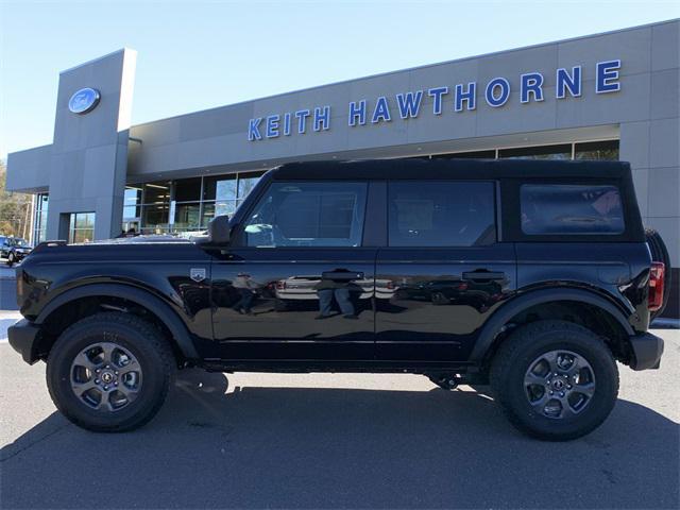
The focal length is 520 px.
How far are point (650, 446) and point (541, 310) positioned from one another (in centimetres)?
122

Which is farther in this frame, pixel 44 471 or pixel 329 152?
pixel 329 152

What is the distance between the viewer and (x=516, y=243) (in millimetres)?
3838

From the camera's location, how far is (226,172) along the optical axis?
67.4ft

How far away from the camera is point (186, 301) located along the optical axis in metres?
3.81

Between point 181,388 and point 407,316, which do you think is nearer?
point 407,316

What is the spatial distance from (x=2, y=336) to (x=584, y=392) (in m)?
7.73

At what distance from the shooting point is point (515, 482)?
3.17m

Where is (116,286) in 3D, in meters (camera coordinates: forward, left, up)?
(3.80, 1.65, -0.23)

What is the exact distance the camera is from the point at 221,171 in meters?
20.3

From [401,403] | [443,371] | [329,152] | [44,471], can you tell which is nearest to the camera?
[44,471]

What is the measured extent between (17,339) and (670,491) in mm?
4491

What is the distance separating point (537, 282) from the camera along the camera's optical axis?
3729mm

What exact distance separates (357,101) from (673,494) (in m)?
14.0

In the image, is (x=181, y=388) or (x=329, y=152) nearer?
(x=181, y=388)

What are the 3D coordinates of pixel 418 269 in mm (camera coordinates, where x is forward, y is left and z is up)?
(3752, -567, -104)

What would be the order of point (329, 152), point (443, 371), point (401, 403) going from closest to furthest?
1. point (443, 371)
2. point (401, 403)
3. point (329, 152)

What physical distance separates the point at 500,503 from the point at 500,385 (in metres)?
0.98

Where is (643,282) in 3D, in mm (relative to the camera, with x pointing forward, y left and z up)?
(3740, -2195, -196)

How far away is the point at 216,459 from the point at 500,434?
2127 millimetres

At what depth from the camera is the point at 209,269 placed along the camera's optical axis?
12.5 ft

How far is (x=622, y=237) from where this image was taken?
385cm

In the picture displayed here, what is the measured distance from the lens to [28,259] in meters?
3.94
